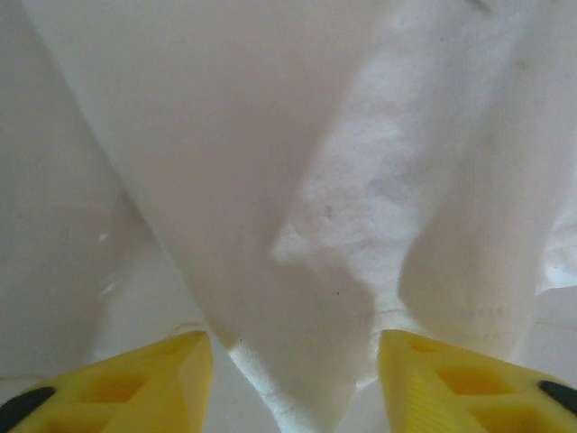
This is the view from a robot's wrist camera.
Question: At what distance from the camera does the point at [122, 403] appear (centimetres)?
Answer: 6.3

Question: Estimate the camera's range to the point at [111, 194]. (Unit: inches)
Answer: 3.2

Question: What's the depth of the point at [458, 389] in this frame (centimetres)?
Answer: 7.3

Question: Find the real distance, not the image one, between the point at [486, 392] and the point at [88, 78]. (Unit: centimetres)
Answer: 10.3

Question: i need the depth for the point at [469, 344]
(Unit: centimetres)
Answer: 10.9

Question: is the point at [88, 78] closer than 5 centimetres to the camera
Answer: Nope

